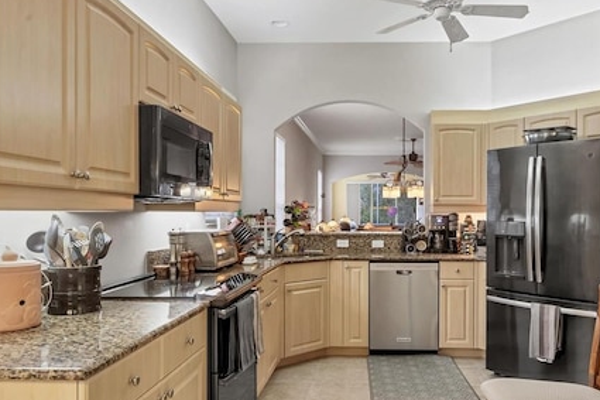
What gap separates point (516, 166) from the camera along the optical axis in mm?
3631

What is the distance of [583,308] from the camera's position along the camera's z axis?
10.5 ft

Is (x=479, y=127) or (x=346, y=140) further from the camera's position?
(x=346, y=140)

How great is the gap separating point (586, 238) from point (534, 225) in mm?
361

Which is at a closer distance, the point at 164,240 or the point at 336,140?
the point at 164,240

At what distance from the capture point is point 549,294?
11.1ft

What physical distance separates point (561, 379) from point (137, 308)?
2863mm

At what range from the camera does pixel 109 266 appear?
2.80 metres

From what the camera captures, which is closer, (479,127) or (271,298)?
(271,298)

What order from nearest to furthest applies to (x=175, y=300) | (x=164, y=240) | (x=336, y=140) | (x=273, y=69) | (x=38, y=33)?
1. (x=38, y=33)
2. (x=175, y=300)
3. (x=164, y=240)
4. (x=273, y=69)
5. (x=336, y=140)

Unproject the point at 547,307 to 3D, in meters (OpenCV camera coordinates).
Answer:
(1.73, 0.75, 3.34)

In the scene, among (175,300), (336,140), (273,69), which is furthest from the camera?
(336,140)

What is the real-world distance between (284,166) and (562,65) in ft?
13.3

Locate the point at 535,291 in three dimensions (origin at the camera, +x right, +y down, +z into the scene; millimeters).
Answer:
(1706, 664, 3474)

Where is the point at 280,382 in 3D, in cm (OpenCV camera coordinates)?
(-14, 140, 388)

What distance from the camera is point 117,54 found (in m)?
2.23

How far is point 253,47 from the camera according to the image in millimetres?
5132

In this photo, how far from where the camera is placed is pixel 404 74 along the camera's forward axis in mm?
4977

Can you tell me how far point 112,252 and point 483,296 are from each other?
305cm

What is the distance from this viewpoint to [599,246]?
315 centimetres

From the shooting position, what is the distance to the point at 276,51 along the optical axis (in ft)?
16.8

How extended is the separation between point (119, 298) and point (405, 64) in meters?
3.68

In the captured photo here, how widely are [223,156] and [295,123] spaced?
14.4ft
